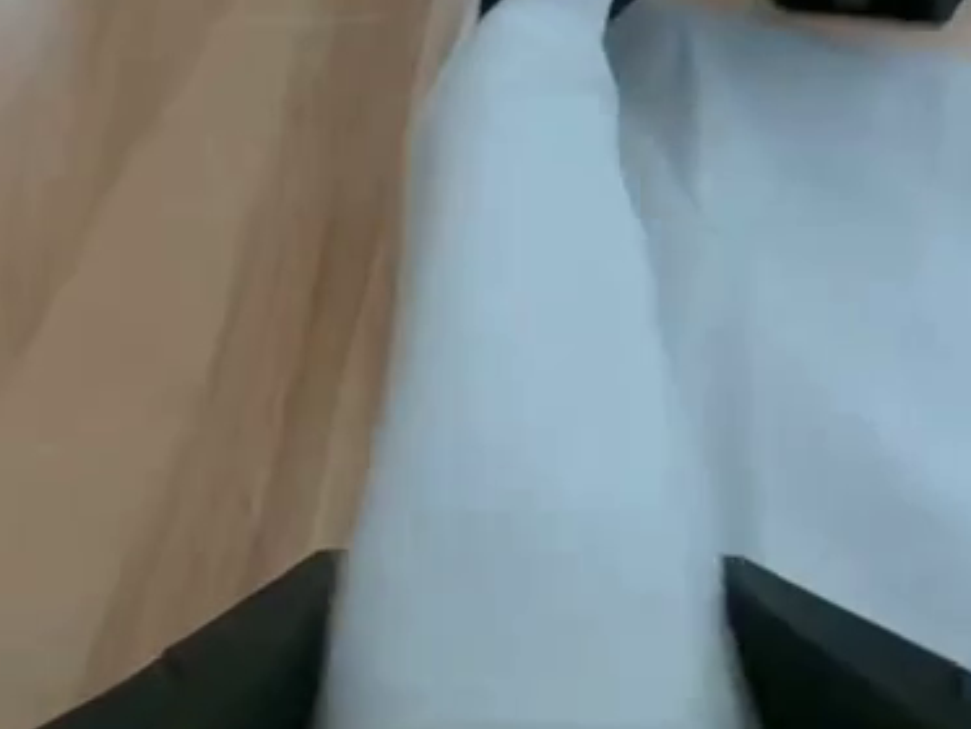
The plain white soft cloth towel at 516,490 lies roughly 2 centimetres from the fingertips.
